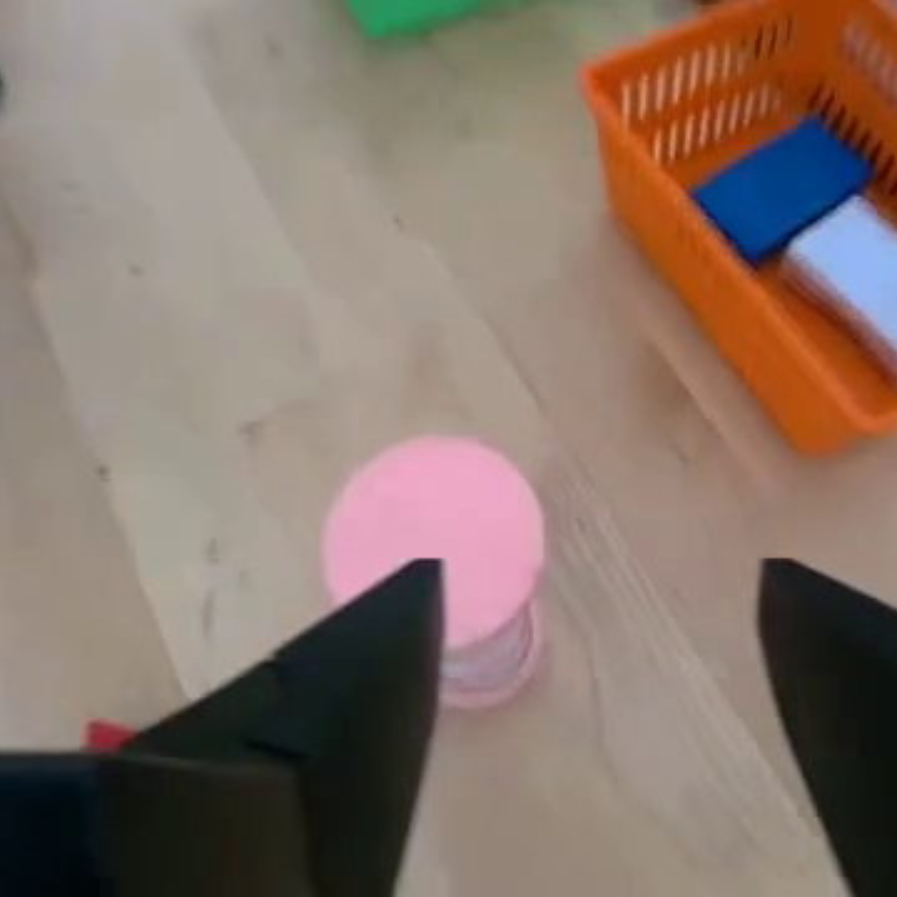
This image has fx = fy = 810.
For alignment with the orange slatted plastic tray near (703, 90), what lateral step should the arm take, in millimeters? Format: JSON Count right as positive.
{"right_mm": 53}
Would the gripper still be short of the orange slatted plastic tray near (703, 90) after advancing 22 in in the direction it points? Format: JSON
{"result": false}
